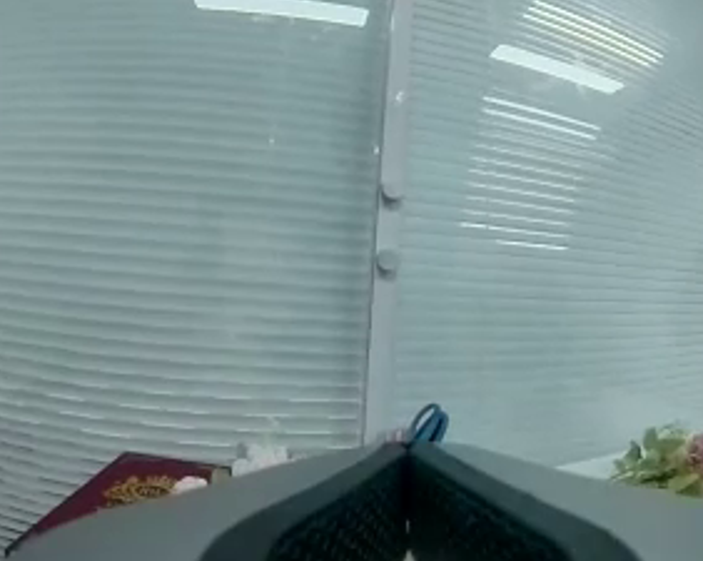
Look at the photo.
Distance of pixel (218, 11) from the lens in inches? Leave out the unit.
20
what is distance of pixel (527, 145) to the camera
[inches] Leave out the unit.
23
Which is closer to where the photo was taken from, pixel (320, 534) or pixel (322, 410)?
pixel (320, 534)
